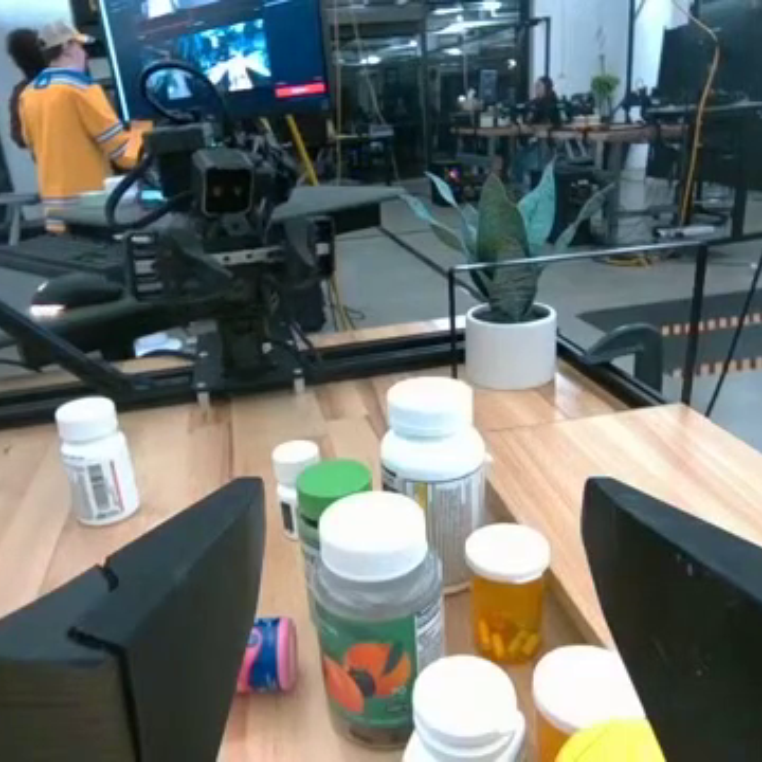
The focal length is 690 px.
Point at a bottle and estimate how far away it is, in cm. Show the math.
Location: (98, 462)
Endpoints: (83, 398), (110, 524)
Apparent span = sqrt((110 - 83)^2 + (524 - 398)^2) = 129 px
Physical span ≈ 10.2 cm
Depth = focal length * physical span / apparent span = 690 * 10.2 / 129 = 54.6 cm
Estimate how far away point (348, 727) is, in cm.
34.1
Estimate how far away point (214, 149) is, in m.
0.572
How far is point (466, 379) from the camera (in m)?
0.771
